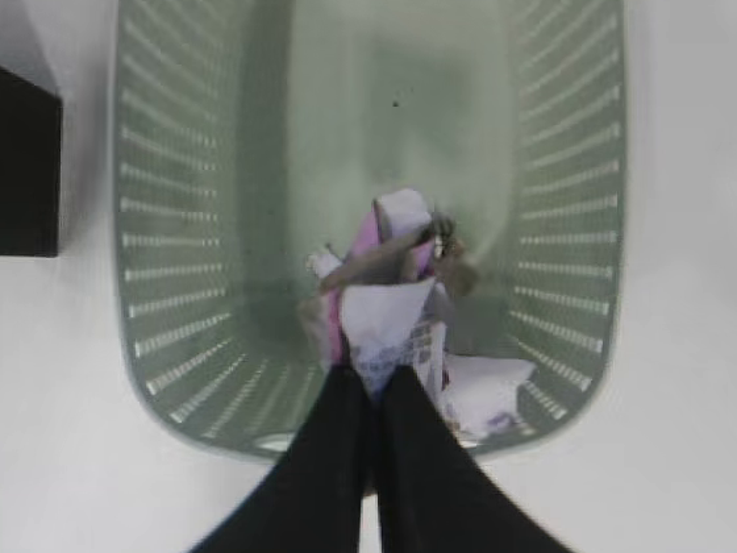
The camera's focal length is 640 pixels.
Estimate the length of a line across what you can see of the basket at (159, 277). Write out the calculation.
Real size ~ 15.6 cm
Opposite edges: (113, 210), (625, 210)
Size in the image = 625 - 113 = 512 px
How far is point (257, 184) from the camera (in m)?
0.286
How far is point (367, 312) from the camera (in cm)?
11.1
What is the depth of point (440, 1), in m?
0.288
